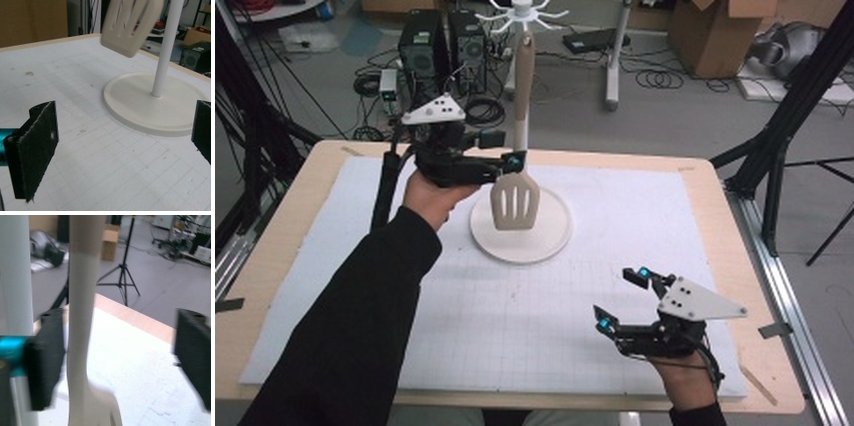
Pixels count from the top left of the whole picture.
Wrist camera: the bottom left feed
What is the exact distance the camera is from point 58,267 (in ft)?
8.05

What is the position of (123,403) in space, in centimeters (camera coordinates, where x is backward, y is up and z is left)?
(-38.4, -14.3, -3.1)

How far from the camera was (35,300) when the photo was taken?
72.58 inches

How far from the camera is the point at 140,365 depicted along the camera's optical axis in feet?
1.52

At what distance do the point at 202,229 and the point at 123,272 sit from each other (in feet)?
7.54

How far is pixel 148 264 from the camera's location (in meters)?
2.97

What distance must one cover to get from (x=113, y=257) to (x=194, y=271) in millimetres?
1152

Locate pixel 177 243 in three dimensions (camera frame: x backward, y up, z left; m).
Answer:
(-3.600, 1.265, -1.176)

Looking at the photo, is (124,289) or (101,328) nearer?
(101,328)

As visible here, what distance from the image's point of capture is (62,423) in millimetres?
326

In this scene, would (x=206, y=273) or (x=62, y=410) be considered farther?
(x=206, y=273)

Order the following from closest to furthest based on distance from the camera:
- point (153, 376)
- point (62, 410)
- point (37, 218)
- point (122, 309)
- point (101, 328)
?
1. point (62, 410)
2. point (153, 376)
3. point (101, 328)
4. point (122, 309)
5. point (37, 218)

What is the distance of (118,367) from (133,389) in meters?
0.06

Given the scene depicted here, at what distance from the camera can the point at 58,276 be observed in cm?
228.2

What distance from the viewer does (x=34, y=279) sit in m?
2.14

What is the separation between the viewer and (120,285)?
1.89 meters

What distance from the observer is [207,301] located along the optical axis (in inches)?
91.15

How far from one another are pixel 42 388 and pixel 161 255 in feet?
11.73

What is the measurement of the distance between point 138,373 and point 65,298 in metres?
1.18

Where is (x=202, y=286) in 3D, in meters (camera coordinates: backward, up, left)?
(-2.636, 0.412, -1.156)

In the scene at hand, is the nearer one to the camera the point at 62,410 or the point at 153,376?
the point at 62,410

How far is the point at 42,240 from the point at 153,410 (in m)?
2.30

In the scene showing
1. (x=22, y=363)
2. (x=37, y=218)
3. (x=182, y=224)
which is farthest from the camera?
(x=182, y=224)
